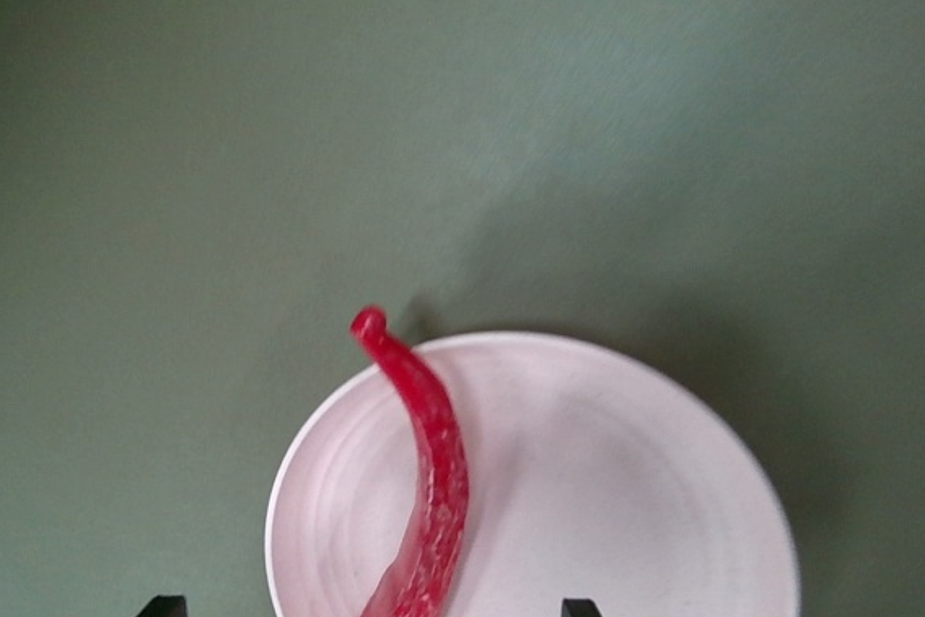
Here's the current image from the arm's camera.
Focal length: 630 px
Input: Shift the hand to face the pale pink plate at (624, 513): how much over and up or down? In millimetres, please. Tell me briefly.
Output: Approximately 90 mm right and 2 mm up.
Input: How far forward until the jaws are level with the red chili pepper? In millimetres, please. Tell me briefly.
Output: About 70 mm.
